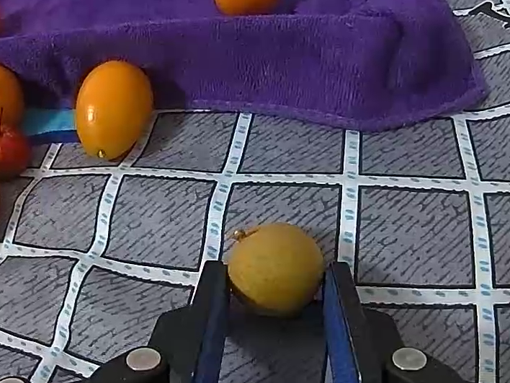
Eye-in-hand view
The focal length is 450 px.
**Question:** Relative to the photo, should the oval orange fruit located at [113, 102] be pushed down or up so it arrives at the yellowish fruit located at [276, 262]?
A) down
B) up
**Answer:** A

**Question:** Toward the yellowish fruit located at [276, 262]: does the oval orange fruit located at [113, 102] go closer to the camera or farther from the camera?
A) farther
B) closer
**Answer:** B

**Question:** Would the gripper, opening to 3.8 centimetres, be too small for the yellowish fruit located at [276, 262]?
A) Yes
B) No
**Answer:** B

